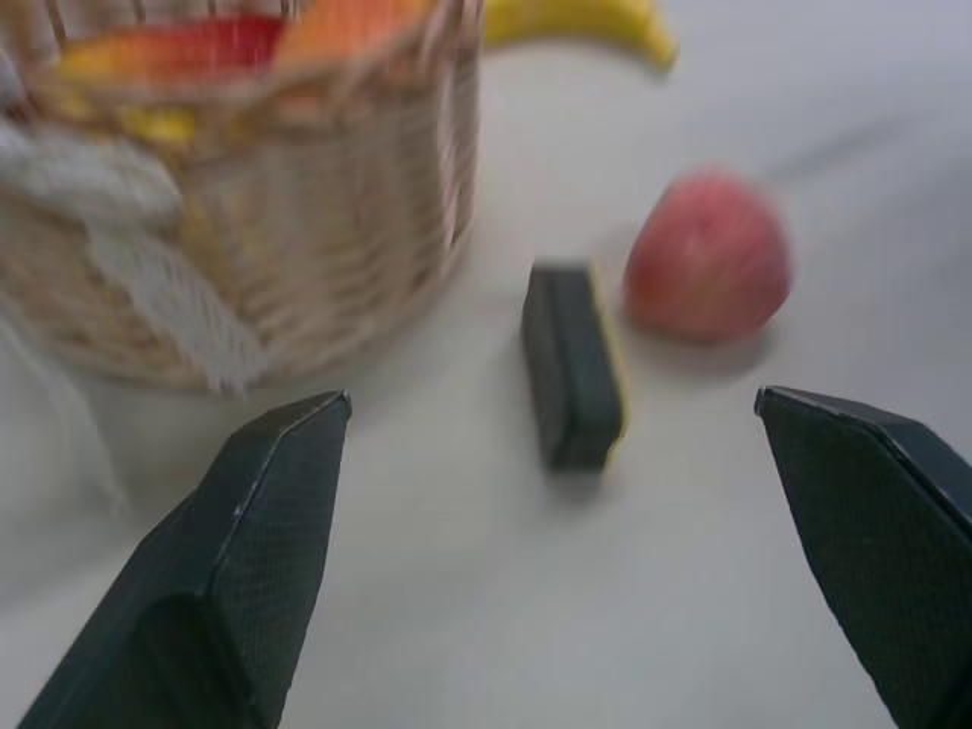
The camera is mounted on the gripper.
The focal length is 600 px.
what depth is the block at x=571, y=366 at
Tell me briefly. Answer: The camera sees the block at x=571, y=366 at a depth of 0.187 m.
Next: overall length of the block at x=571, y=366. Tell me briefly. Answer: The estimated length of the block at x=571, y=366 is 0.075 m.
